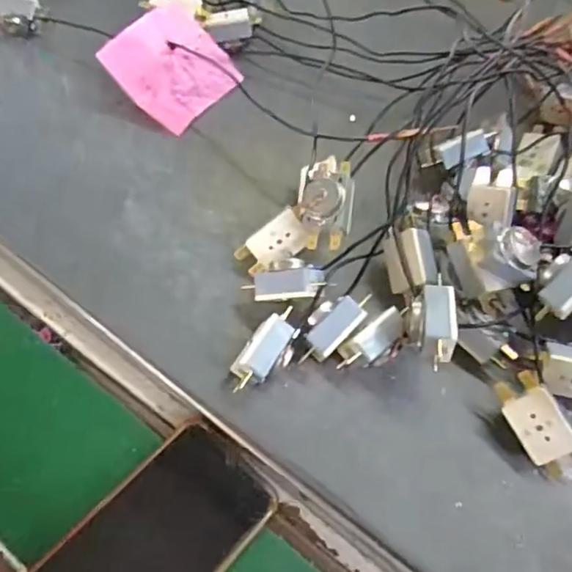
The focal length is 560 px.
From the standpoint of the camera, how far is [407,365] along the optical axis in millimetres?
357

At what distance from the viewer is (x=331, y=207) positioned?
347 mm

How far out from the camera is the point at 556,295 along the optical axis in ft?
1.067

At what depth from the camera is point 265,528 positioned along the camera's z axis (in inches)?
12.99

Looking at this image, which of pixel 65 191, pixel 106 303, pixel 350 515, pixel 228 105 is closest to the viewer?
pixel 350 515

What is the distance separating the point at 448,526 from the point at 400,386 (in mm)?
83

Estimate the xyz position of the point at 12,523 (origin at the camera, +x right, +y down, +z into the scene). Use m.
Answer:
(-0.163, 0.142, 0.332)

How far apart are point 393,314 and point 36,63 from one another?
0.378 metres

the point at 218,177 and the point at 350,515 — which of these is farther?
the point at 218,177

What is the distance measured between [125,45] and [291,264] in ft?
0.741

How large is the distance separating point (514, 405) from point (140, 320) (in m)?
0.236

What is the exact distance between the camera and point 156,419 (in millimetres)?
361

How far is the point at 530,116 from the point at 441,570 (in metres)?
0.336

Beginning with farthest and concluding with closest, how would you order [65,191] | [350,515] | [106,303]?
[65,191] → [106,303] → [350,515]

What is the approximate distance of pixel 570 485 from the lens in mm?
325

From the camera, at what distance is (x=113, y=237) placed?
393mm

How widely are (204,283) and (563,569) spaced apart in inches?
10.57

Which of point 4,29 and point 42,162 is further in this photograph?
point 4,29

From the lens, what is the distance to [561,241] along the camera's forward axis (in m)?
0.365

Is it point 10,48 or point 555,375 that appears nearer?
point 555,375

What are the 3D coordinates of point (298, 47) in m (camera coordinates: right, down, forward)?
(0.011, -0.212, 0.494)

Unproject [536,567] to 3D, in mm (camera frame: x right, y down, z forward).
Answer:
(135, 152, 300)

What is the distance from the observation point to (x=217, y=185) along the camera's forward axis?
0.424 m
